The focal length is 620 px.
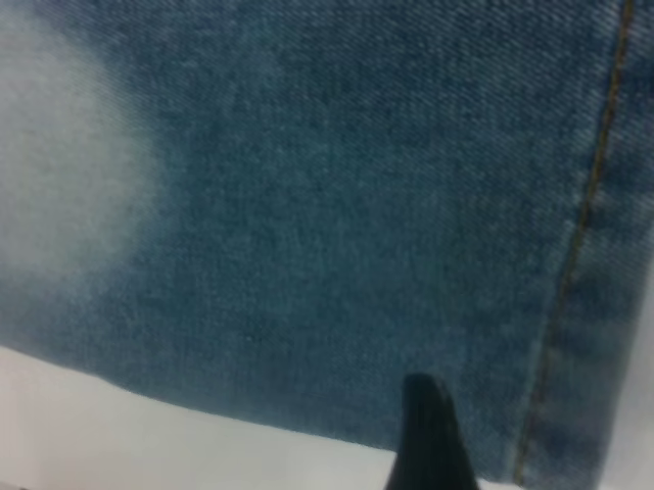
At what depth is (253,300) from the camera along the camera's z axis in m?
0.160

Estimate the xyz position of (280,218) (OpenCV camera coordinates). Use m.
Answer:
(-0.010, -0.008, 0.148)

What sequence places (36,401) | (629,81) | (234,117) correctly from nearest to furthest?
(629,81) < (234,117) < (36,401)

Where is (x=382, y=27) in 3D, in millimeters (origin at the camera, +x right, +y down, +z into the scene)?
(12, -43, 121)

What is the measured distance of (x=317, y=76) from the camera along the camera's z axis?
13.0 centimetres

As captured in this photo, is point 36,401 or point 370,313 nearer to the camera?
point 370,313

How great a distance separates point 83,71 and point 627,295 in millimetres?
136

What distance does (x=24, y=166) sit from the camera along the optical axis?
0.182 metres

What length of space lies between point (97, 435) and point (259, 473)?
0.248 feet

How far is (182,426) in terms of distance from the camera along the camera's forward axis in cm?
20.3

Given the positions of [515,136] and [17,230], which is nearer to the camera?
[515,136]

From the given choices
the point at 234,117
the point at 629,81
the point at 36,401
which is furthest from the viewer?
the point at 36,401

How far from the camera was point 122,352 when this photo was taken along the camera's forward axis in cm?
19.3

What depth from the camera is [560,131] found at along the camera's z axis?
11.3cm

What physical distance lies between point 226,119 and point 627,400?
105mm

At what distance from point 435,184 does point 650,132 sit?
0.128 feet

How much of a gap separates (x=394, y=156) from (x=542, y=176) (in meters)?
0.029

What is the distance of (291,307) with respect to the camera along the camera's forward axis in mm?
154

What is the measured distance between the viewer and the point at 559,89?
0.364ft

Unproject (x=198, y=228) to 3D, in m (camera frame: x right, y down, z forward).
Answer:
(-0.032, -0.006, 0.161)

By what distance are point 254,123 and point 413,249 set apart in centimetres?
4.6

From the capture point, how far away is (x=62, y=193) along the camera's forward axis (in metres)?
0.179

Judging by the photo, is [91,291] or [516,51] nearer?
[516,51]
